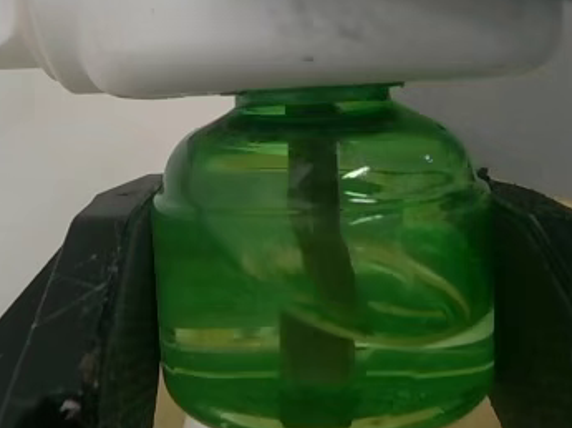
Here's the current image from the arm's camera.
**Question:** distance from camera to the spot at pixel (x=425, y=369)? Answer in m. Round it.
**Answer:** 0.07 meters from the camera.

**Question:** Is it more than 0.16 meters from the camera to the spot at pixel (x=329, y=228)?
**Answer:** No.

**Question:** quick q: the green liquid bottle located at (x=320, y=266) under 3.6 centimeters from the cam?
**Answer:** No.

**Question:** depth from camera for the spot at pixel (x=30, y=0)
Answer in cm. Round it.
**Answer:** It's 6 centimeters away.

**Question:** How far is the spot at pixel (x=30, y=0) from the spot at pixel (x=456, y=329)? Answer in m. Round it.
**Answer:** I'd say 0.06 meters.

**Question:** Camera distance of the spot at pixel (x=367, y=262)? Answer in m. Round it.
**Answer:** 0.07 meters.

